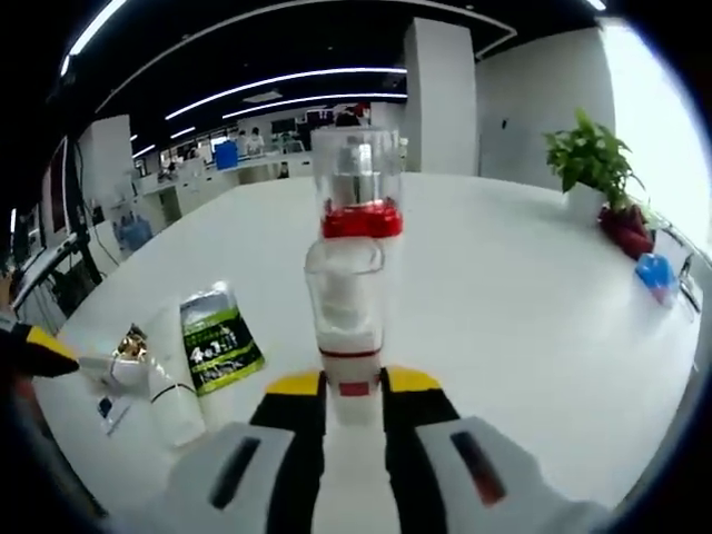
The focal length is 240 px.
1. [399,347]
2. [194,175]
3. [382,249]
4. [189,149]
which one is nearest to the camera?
[382,249]

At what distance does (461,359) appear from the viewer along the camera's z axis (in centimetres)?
17.0

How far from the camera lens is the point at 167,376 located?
121mm

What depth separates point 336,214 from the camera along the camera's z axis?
10.0 centimetres

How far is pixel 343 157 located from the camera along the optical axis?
0.09 m

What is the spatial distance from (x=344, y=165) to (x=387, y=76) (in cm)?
623.2

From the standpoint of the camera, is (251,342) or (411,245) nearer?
(251,342)

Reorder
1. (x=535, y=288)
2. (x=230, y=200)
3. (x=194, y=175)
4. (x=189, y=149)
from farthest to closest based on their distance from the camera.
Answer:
(x=189, y=149) > (x=194, y=175) > (x=230, y=200) > (x=535, y=288)

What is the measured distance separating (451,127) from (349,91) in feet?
12.22

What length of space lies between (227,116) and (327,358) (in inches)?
245.69

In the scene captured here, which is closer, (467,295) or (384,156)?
(384,156)

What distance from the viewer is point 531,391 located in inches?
5.03

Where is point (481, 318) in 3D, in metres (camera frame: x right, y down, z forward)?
(0.130, 0.054, 0.209)

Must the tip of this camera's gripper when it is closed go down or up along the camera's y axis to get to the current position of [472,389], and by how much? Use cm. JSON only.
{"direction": "down", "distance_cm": 4.0}

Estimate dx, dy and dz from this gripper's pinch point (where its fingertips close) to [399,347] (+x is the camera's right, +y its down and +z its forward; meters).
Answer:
(0.029, 0.015, 0.061)

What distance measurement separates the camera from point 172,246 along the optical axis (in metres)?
0.42

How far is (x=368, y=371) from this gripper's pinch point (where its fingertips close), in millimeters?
29

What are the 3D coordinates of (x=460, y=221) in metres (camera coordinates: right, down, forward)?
(0.218, -0.090, 0.438)

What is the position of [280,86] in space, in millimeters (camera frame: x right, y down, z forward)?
(-1739, -4311, 4169)

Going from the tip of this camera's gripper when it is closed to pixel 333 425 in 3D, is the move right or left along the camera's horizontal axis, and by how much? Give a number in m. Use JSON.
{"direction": "left", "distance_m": 0.025}

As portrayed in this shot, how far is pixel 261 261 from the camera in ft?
1.09

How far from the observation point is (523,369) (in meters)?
0.15

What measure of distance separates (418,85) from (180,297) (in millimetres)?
2773

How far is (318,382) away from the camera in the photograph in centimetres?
8.9

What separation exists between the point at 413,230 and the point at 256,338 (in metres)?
0.31

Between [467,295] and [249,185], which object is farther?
[249,185]

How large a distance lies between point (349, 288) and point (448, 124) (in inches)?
109.58
